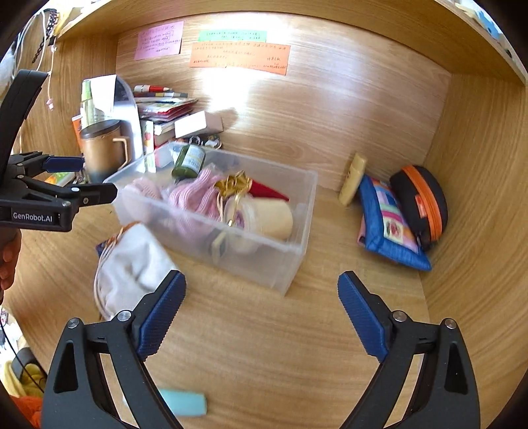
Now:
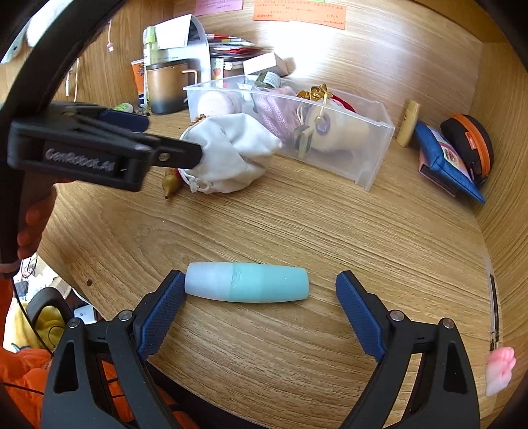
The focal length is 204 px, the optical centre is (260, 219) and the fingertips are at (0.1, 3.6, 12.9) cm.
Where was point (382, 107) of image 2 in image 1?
[314, 179]
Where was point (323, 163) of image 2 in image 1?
[238, 267]
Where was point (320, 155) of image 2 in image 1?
[236, 258]
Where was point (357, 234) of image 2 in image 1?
[260, 353]
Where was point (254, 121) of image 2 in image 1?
[158, 249]
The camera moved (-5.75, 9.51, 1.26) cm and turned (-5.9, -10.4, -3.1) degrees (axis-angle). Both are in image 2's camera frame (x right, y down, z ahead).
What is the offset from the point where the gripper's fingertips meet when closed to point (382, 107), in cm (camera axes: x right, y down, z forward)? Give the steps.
Same point in image 1: (314, 179)
Lens distortion: too large to triangulate
Depth by eye ≈ 21.4 cm
Right of the camera ≈ 16.9 cm
Down from the camera ≈ -15.6 cm
Offset = (right, down, depth) − fingertips = (16.9, -15.6, 21.4) − (0.1, 3.6, 12.9) = (16.8, -19.2, 8.5) cm
Between the fingers? no
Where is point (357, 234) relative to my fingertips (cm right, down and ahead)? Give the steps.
Same point in image 1: (260, 353)
Lens distortion: too large to triangulate
Depth by eye ≈ 15.6 cm
Right of the camera ≈ 8.1 cm
Down from the camera ≈ 1.2 cm
Offset = (right, down, depth) − fingertips = (8.1, 1.2, 15.6) − (0.1, 3.6, 12.9) = (8.0, -2.4, 2.7) cm
Between the fingers? no
